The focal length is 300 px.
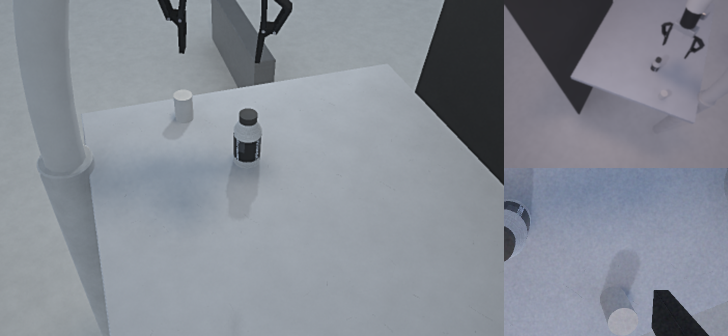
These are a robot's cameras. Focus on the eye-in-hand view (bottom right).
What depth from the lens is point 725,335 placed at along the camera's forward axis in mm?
1668

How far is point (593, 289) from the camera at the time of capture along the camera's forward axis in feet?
1.249

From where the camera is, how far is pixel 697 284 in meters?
0.411

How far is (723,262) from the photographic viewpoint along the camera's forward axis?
0.408 metres

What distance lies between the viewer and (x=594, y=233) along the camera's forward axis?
1.170 feet

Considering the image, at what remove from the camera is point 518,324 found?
14.73 inches

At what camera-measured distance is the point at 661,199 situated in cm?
36.1

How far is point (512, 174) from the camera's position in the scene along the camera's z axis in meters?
0.312

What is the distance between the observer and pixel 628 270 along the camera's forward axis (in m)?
0.383
